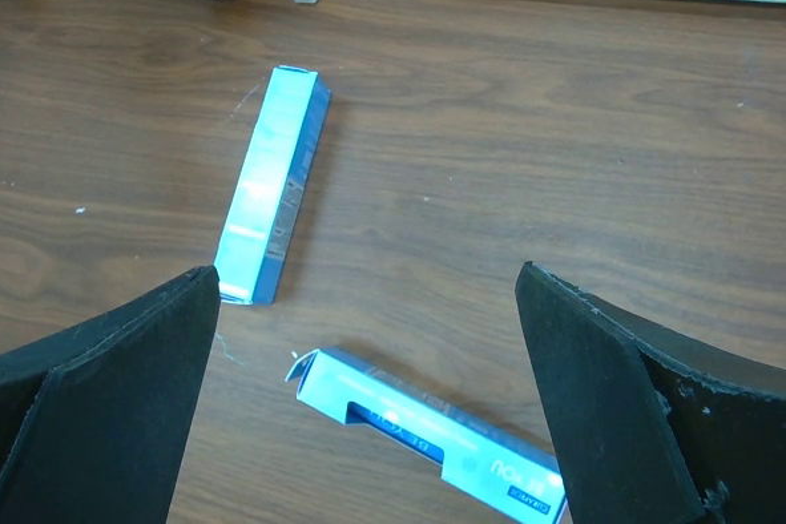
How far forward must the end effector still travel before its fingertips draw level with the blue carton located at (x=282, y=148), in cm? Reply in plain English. Along where the gripper points, the separation between its tips and the blue carton located at (x=282, y=148) is 17.1 cm.
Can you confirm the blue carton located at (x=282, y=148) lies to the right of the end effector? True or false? False.
